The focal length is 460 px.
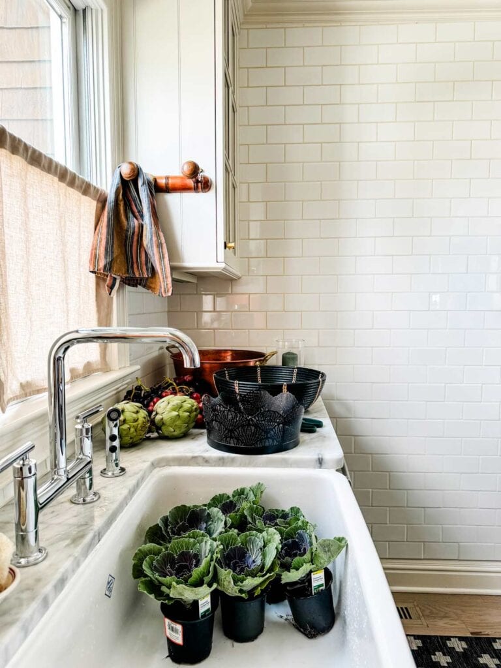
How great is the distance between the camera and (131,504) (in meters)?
0.94

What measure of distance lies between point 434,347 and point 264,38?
159cm

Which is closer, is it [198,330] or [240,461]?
[240,461]

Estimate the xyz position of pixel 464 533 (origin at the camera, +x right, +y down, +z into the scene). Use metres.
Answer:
(1.00, 0.94, 2.16)

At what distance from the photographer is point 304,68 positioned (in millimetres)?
2068

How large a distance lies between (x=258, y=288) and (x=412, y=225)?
76cm

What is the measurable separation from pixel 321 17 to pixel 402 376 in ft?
5.38

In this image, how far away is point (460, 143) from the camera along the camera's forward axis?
80.9 inches

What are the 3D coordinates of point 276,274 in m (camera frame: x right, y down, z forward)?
(0.12, -0.28, 2.16)

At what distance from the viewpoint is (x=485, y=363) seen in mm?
2113

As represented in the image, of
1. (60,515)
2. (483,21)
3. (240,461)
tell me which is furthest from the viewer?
(483,21)

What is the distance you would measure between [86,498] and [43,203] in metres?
0.64

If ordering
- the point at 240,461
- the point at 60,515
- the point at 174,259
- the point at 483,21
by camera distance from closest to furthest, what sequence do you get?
the point at 60,515 → the point at 240,461 → the point at 174,259 → the point at 483,21

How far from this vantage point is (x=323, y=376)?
1536mm

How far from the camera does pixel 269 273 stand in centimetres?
216

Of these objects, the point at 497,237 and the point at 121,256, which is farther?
the point at 497,237

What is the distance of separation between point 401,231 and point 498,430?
3.36 feet

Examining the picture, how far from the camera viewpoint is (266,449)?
3.88 feet

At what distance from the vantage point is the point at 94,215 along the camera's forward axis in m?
1.30

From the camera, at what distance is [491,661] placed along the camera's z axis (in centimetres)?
174

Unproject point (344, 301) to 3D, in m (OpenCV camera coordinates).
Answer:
(0.44, -0.15, 2.14)

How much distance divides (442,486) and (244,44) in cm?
222
